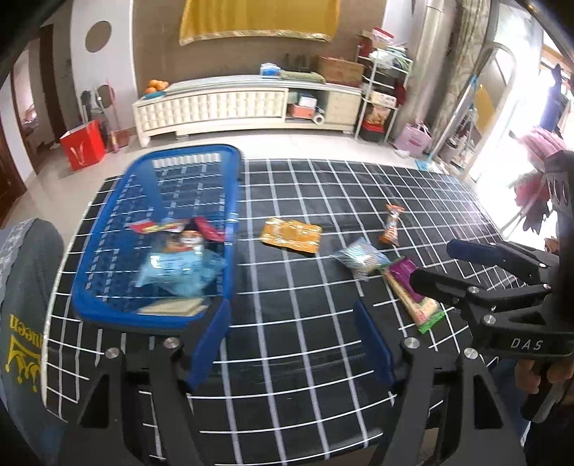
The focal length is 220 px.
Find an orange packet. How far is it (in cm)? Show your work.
Position in the image: (296, 235)
Edge pixels: (263, 228), (320, 240)
Size in the image = sqrt((320 - 263)^2 + (240 - 228)^2) = 58 px
Physical size: about 9.3 cm
Depth = focal length * physical size / size in the image = 220 * 9.3 / 58 = 35.3 cm
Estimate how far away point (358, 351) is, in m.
0.25
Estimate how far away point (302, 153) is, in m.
1.35
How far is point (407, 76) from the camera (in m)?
1.16
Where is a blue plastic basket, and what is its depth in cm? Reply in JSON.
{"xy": [186, 181], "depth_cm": 32.5}
